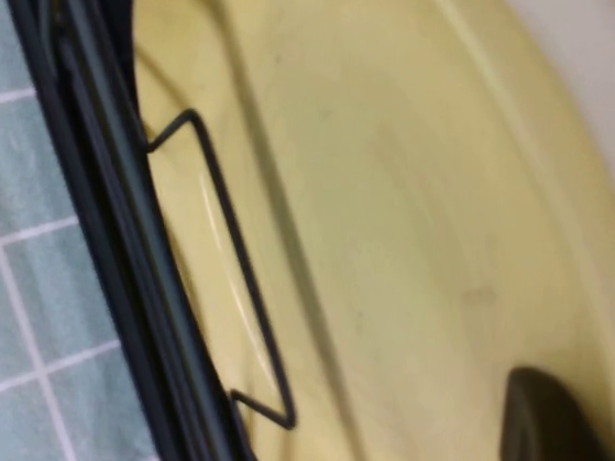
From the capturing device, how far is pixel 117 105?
0.803 feet

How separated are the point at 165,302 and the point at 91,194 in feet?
0.162

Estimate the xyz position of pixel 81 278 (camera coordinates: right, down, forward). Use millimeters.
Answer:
(-89, 19, 265)

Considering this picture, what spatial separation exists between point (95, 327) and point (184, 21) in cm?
13.1

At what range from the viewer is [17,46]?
259mm

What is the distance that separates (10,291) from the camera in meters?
0.255

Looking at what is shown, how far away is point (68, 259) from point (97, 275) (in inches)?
0.51

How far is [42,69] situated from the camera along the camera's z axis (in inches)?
9.91

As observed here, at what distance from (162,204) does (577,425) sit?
18.7 cm

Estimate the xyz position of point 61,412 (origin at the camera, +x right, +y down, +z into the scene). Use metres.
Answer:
(-0.095, 0.070, 0.260)

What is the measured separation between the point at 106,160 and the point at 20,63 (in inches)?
2.11

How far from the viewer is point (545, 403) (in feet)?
0.321

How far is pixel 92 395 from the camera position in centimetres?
26.5

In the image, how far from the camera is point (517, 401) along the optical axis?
10.5 cm

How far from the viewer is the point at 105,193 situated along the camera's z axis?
0.256m

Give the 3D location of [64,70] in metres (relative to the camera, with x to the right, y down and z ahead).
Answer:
(-0.090, -0.059, 0.249)

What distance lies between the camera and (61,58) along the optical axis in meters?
0.248

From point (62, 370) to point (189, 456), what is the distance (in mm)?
61
